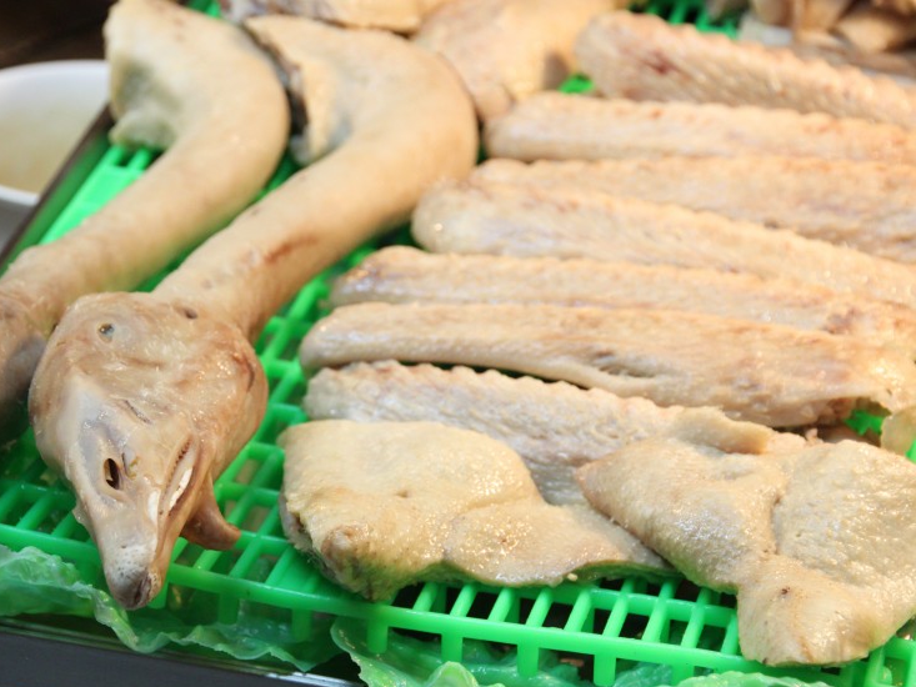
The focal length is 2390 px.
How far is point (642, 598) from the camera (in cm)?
82.8
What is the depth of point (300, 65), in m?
1.113
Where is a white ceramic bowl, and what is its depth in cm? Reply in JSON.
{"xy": [9, 138], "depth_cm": 133.1}
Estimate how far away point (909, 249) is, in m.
0.977
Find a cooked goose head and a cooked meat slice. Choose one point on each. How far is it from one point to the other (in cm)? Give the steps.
Cooked goose head: at (145, 426), depth ≈ 81.9 cm
Cooked meat slice: at (526, 415), depth ≈ 89.1 cm
Offset in the image plane ≈ 13.8 cm
Depth offset = 89.1 - 81.9 = 7.2 cm
Total distance = √(offset in the image plane² + depth offset²) = √(13.8² + 7.2²) = 15.6 cm
